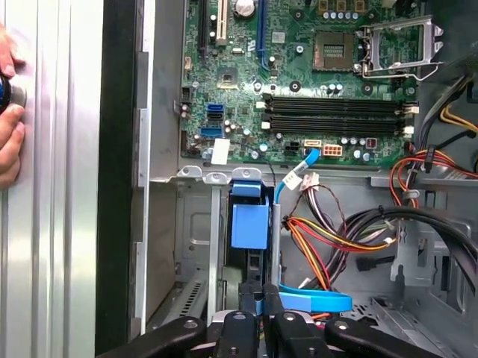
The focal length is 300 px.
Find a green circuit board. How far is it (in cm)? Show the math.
Position in the image: (228, 76)
Edge pixels: (183, 76), (415, 84)
Span in pixels = √((415 - 183)² + (84 - 76)²) = 232 px
True span ≈ 24.2 cm
Depth = focal length · true span / span in pixels = 300 · 24.2 / 232 = 31.3 cm
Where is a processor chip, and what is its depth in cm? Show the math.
Position in the image: (334, 46)
Edge pixels: (314, 51), (352, 51)
Span in pixels = 352 - 314 = 38 px
True span ≈ 3.9 cm
Depth = focal length · true span / span in pixels = 300 · 3.9 / 38 = 30.8 cm
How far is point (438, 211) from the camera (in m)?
0.253
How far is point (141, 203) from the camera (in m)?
0.173
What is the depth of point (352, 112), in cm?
30.1
